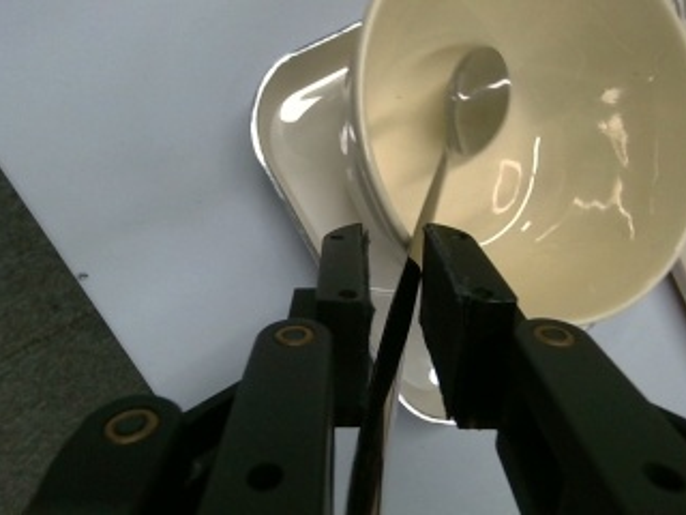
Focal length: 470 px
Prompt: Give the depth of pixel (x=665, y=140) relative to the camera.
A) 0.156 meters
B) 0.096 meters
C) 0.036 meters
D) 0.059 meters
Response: A

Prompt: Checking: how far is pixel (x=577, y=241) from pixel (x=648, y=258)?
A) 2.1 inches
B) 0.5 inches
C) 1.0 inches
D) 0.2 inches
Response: C

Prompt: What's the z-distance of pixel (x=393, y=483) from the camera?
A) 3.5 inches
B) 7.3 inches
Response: B

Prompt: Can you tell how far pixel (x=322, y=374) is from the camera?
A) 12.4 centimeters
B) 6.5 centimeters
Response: B

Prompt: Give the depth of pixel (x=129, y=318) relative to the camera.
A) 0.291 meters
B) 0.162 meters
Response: B

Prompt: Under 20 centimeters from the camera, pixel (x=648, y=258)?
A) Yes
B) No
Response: A

